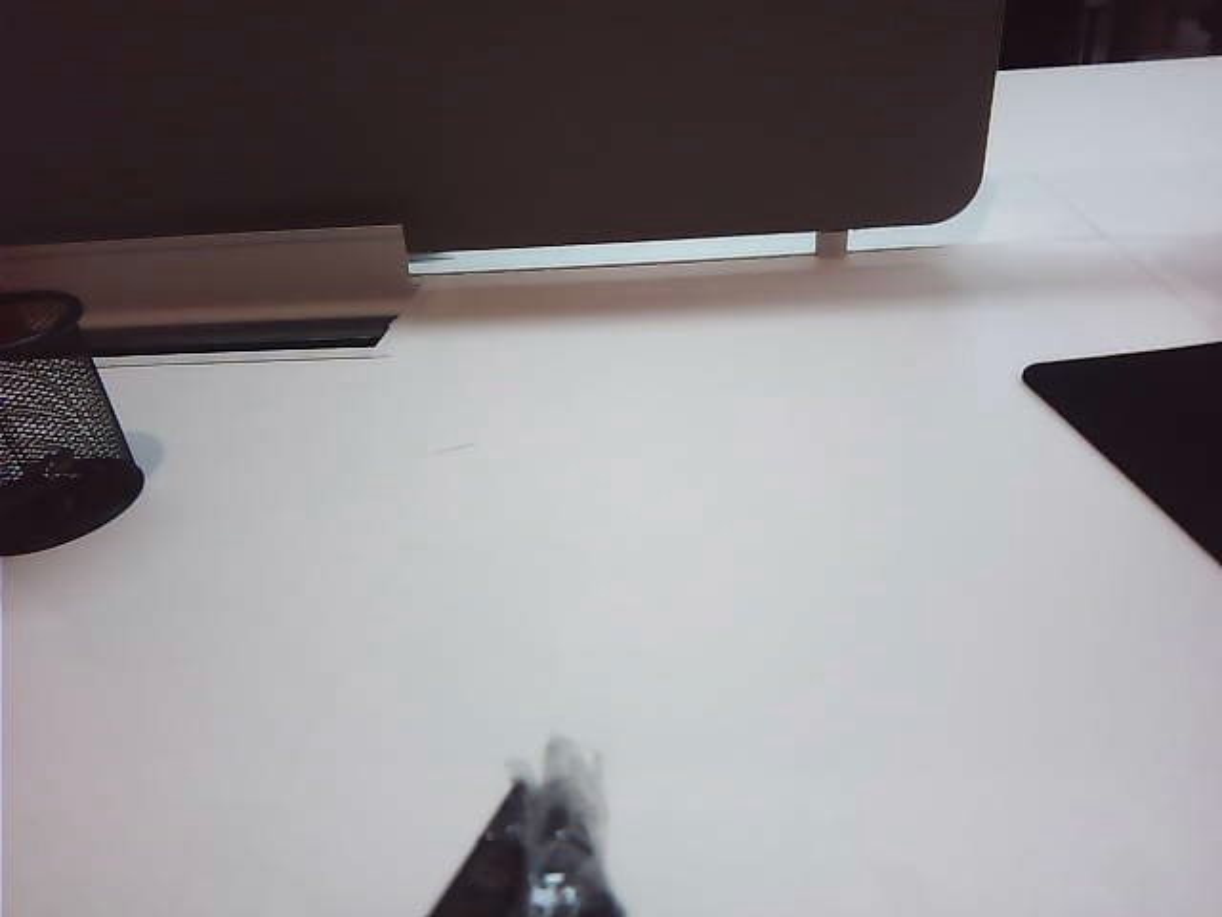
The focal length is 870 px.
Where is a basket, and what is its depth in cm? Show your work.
Position in the image: (56, 449)
Endpoints: (72, 297), (72, 539)
Size in the image = 539 - 297 = 242 px
Physical size ≈ 11.5 cm
Distance = focal length * physical size / size in the image = 870 * 11.5 / 242 = 41.3 cm
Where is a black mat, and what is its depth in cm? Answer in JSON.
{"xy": [1146, 430], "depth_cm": 42.1}
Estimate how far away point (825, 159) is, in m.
0.620
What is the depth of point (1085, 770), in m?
0.265
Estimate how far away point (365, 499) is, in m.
0.426
